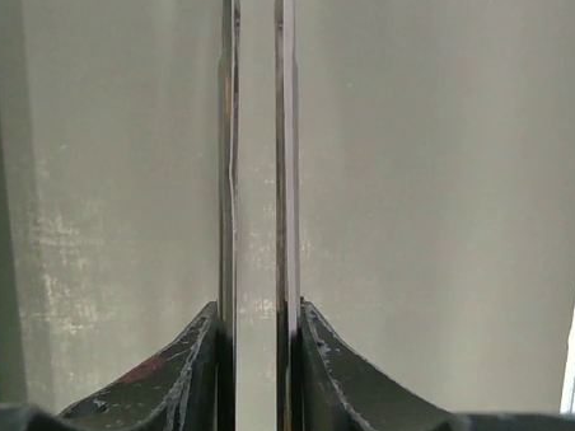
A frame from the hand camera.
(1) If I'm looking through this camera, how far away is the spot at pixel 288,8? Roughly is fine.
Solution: 20 centimetres
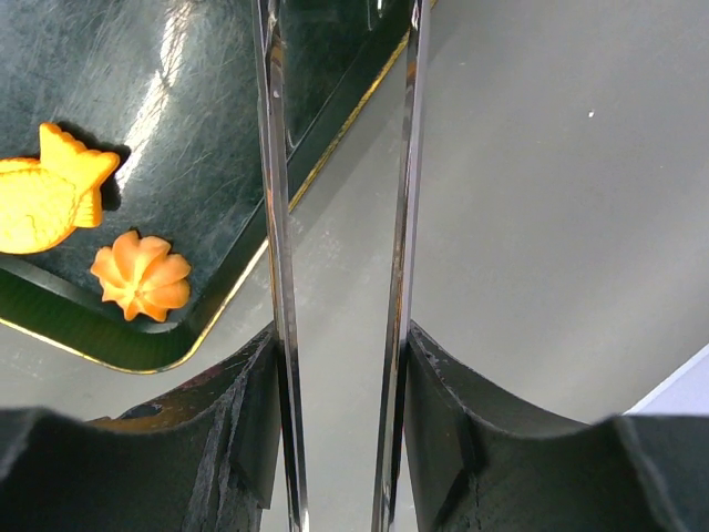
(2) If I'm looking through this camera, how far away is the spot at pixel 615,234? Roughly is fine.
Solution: 23 centimetres
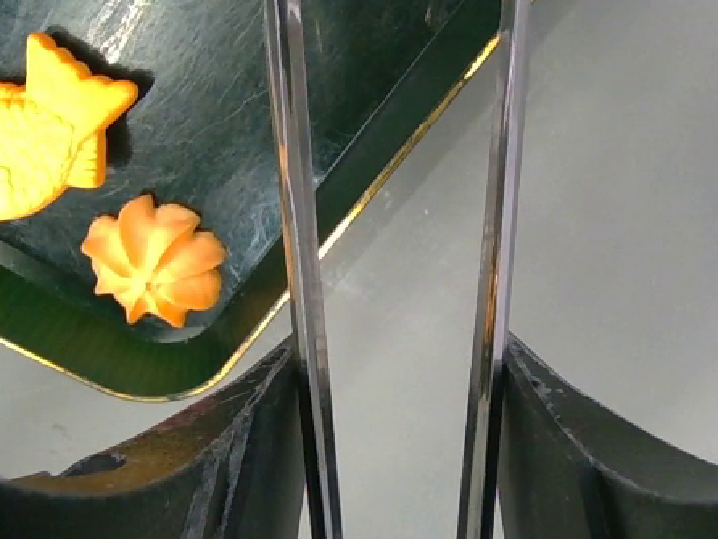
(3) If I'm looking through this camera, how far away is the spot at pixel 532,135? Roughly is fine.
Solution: 20 centimetres
